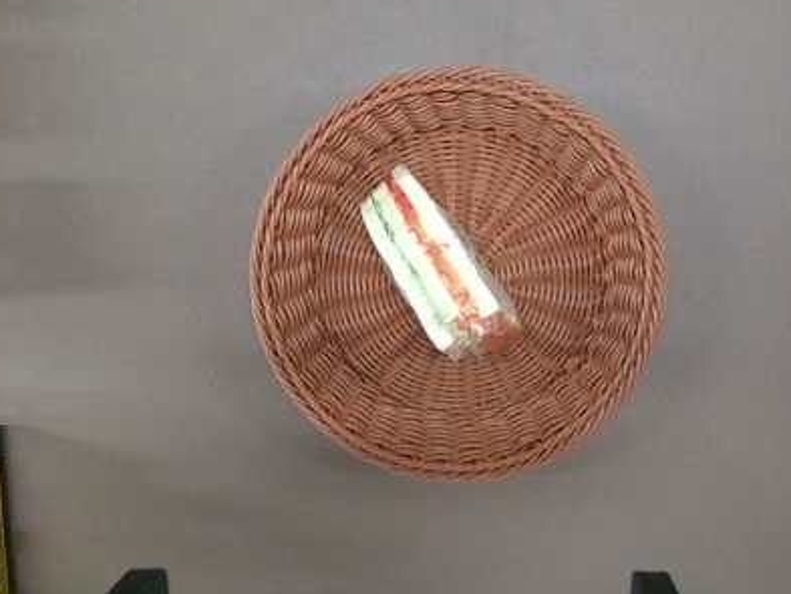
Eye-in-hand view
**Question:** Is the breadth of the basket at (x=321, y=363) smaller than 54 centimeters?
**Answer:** yes

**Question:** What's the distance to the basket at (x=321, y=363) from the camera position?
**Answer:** Looks like 58.7 centimeters.

